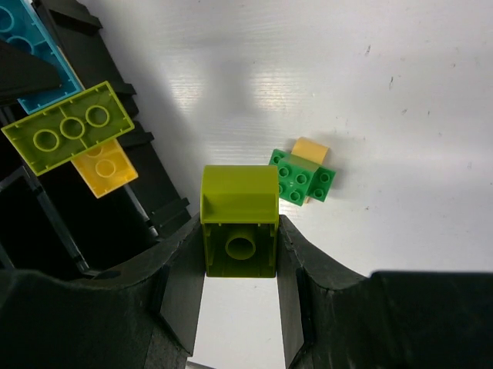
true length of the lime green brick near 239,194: 5.2cm
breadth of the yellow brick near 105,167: 3.2cm
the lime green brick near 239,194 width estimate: 3.3cm
